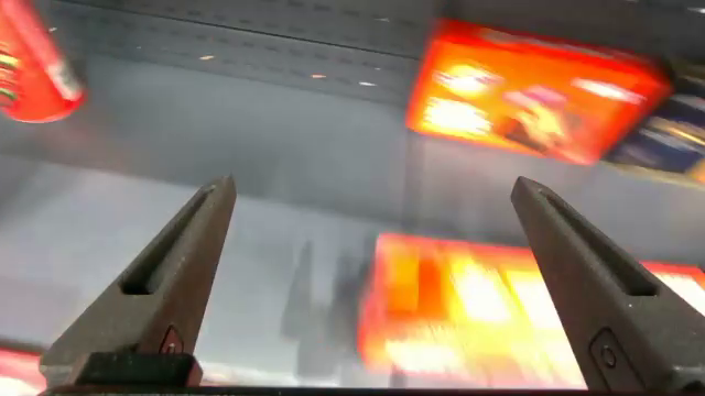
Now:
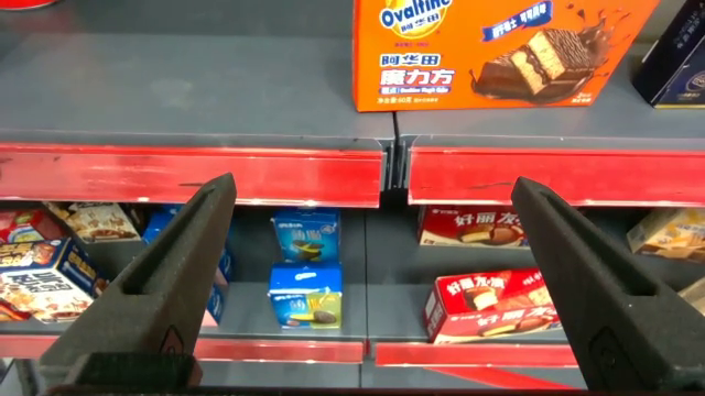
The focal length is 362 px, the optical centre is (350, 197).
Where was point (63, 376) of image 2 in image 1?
on the gripper
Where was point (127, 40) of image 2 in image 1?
[141, 197]
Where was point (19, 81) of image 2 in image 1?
[28, 254]
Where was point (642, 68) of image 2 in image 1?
hidden
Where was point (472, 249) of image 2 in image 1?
hidden
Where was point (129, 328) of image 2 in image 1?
on the gripper
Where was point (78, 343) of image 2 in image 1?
on the gripper
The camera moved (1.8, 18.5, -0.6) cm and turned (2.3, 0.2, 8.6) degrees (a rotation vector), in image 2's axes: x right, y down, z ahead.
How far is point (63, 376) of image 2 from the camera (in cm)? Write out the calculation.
Same point in image 1: it moves with the camera, so can't triangulate
Estimated depth ≈ 6.0 cm
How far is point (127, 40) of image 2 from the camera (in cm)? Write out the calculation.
Same point in image 1: (141, 197)
Lens distortion: small
Corrected for the turn = (141, 197) rotated by (-2.3, -0.2, -8.6) degrees = (142, 243)
Disparity in y = 243 - 40 = 203 px
Pixels from centre = 243 - 197 = 46 px
Depth = (focal length * move down - pixels from centre * move ahead) / disparity = (362 * 18.5 - 46 * (-0.6)) / 203 = (6697 - (-27.6)) / 203 = 6724.6 / 203 = 33.1 cm
